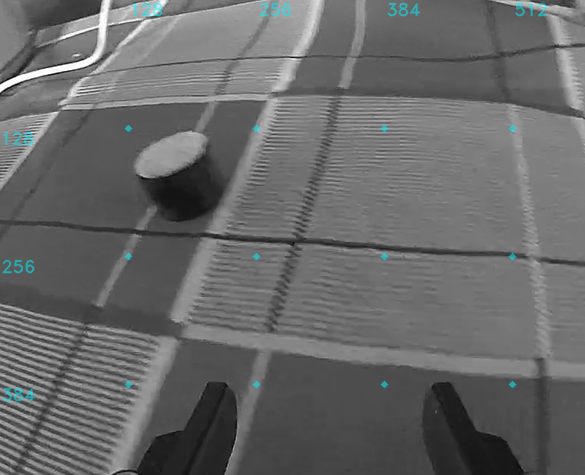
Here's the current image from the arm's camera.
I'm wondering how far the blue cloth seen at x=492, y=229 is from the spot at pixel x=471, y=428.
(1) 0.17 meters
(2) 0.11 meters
2
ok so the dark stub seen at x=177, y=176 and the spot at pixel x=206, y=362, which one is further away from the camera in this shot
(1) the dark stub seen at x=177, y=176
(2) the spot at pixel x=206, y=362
1
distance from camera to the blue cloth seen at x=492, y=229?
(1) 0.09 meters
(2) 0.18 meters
2
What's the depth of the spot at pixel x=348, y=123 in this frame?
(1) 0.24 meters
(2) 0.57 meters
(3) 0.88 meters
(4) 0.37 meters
1
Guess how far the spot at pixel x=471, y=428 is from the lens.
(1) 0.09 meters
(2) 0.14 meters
1
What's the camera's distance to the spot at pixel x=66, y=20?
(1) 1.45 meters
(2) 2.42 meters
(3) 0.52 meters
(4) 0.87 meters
3
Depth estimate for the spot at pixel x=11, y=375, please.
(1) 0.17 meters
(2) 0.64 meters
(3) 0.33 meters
1
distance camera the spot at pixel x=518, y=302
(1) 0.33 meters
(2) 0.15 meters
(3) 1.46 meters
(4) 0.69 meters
2
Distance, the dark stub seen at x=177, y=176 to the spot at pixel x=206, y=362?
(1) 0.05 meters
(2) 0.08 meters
2
